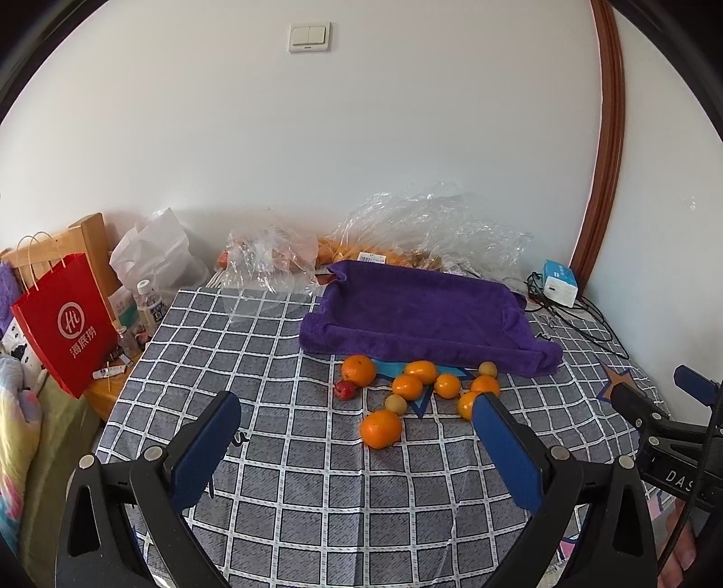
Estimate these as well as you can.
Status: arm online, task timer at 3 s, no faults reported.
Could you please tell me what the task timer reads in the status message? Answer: It reads 3 s.
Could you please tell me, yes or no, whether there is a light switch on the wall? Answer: Yes, there is a light switch on the wall.
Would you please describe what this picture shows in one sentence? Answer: A robot setup with dark arms and blue pads reaches over a table with a grey checked cloth, where several orange and brownish round items lie in front of a purple fabric-covered tray, with plastic bags behind it and a red bag to the left.
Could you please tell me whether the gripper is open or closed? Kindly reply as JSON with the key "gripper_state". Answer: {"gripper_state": "open"}
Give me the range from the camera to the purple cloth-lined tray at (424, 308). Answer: 18.5 in
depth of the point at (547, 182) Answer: 21.1 in
